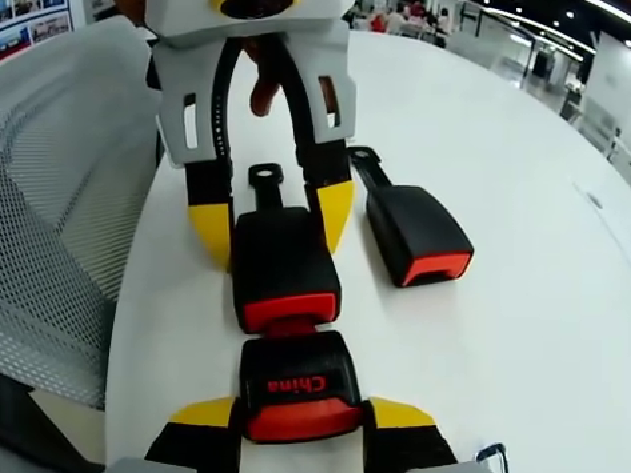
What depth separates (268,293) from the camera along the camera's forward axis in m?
0.131

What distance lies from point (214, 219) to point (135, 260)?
0.084 meters

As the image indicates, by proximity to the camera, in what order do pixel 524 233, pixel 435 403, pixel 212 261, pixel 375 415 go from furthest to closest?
pixel 524 233 > pixel 212 261 > pixel 435 403 > pixel 375 415

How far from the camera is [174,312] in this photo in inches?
5.96

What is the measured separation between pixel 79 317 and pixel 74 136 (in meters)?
0.159

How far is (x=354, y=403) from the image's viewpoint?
0.341ft

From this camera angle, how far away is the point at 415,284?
6.69 inches

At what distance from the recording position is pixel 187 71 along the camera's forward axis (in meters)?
0.108

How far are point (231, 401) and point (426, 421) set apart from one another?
0.071 meters

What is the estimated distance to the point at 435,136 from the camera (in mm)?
326

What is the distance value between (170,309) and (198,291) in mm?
22

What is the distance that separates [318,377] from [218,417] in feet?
0.150

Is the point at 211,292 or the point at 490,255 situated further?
the point at 490,255

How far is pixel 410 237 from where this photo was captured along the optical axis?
16.0 centimetres

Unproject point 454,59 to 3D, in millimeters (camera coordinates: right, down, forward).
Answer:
(598, -763, 923)

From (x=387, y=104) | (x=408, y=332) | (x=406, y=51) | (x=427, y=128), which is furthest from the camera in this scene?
(x=406, y=51)

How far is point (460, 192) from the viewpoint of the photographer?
0.817ft

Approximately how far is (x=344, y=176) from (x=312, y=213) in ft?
0.100

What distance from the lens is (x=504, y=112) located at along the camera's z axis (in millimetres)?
485

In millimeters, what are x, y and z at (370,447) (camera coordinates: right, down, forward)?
(19, 64, 69)

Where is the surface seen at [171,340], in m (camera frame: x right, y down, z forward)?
(-0.082, 0.059, 0.139)

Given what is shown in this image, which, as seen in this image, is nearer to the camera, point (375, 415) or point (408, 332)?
point (375, 415)

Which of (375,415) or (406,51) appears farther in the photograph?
(406,51)
